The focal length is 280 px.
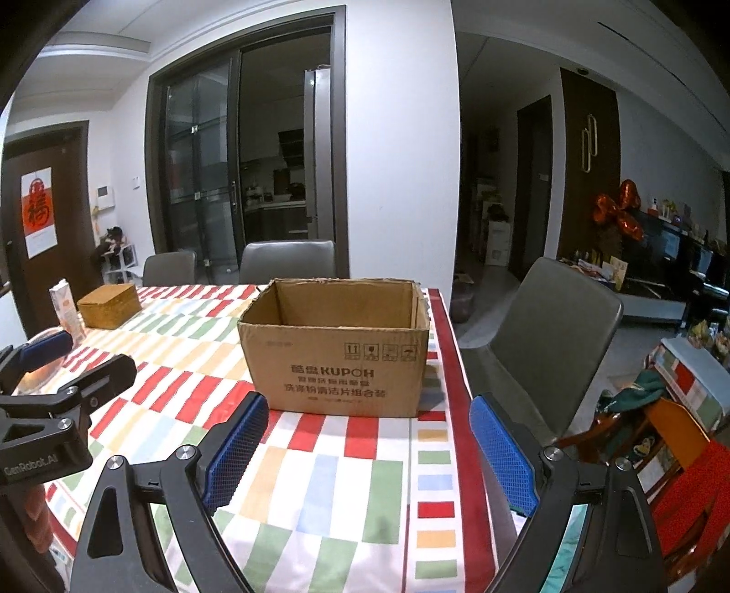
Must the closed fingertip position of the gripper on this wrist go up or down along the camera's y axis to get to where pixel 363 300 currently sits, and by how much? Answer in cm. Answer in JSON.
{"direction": "up", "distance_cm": 5.9}

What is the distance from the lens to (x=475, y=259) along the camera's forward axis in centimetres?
357.0

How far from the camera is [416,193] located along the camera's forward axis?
1366 millimetres

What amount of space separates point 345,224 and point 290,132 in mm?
2619

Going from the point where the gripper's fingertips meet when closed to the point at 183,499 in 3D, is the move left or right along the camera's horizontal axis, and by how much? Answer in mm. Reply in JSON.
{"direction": "left", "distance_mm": 50}

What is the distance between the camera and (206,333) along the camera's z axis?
0.583 m

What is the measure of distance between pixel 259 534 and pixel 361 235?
1.455 metres

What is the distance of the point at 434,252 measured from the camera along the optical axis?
1503mm

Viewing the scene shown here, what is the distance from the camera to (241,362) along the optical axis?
1.616ft

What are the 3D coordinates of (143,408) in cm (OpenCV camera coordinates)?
(-39.4, 16.4, 35.3)

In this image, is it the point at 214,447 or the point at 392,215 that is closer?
the point at 214,447

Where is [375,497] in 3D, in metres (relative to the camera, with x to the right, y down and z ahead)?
(0.007, 0.205, 0.267)

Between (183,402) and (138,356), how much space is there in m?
0.252

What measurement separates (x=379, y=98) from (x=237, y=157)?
0.947 meters

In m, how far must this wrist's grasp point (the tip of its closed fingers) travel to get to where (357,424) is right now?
0.264

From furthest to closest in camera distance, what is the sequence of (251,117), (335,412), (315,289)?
(251,117), (315,289), (335,412)

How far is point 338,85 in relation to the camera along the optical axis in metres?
1.120

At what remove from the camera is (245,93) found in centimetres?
261.9

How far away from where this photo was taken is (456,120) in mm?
1148

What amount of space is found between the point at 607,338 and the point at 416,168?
1.208 m

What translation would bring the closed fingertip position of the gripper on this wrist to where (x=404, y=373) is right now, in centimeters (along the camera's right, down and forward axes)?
(4.1, 3.5, 20.1)

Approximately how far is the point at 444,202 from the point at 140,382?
57.97 inches

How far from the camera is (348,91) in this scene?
3.709 ft

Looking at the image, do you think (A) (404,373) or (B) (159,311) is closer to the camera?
(A) (404,373)

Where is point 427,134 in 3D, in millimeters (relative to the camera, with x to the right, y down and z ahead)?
(298, -920, 1210)

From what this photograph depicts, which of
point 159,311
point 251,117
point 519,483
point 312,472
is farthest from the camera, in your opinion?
point 251,117

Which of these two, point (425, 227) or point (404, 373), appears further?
point (425, 227)
